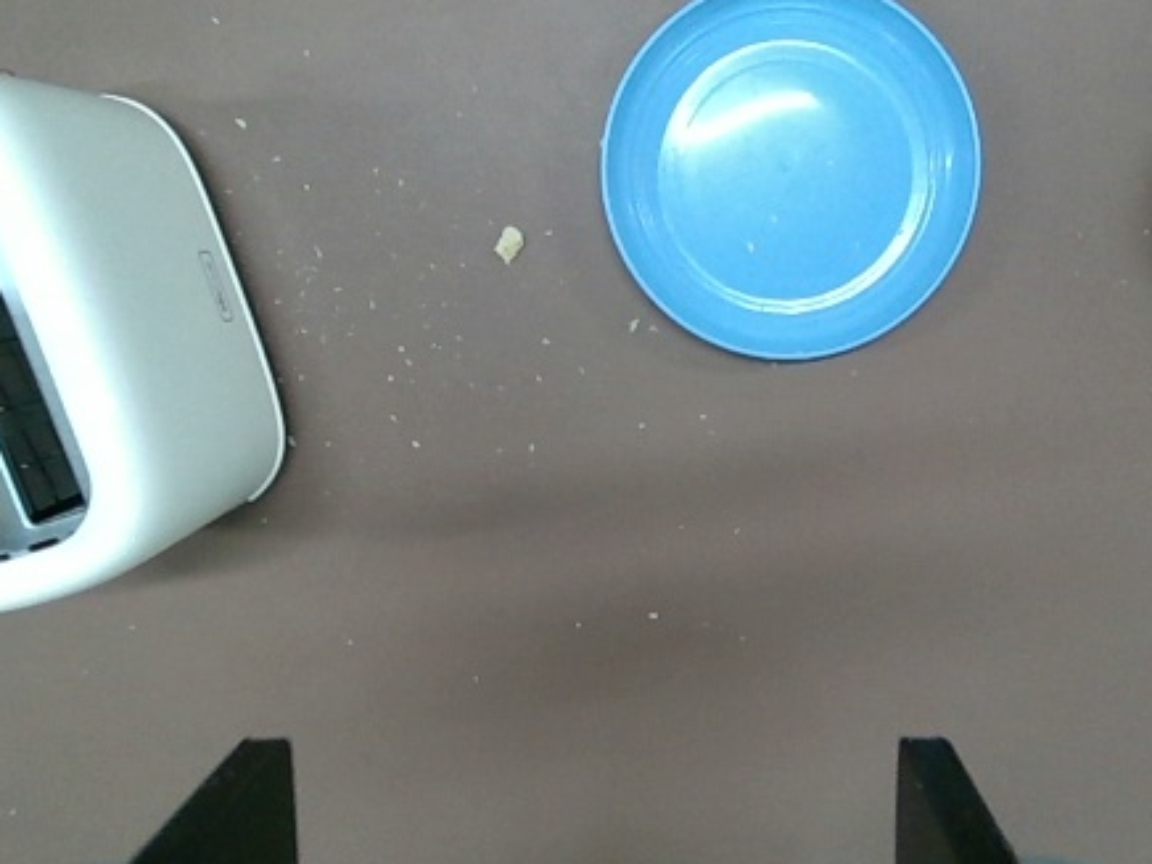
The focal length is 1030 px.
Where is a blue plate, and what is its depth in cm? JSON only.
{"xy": [793, 170], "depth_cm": 54.6}
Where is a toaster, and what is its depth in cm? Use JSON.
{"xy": [35, 217], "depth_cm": 40.1}
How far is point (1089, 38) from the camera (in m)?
0.546
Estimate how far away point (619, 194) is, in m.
0.535
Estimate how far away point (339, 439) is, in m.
0.573
